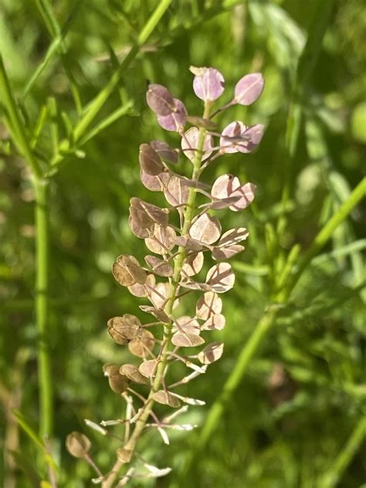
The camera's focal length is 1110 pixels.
The flat round seed pod at x=194, y=144 — depth? Use millimeters. Just the number. -> 94
distance camera the purple-tinged pod at x=208, y=83
Use millimeters. Just the number. -> 91
In this picture, how far from the camera is the green stem at x=167, y=310? Use millimeters. Just the number. -> 98
Compute the depth of the pepperweed plant at x=174, y=268 in camera coordinates. Use millimeters. Just the number. -> 96
What's the depth of the point at x=32, y=135 in this frame? Use millimeters. Just the number. -> 124
Report the point-to-point distance between the pepperweed plant at x=174, y=268 and the purple-tinged pod at x=208, y=83. Use millimeters. Just the number. -> 16
Checking: how far is the point at x=159, y=376 from my camera right now? Use millimeters. Just the number. -> 102
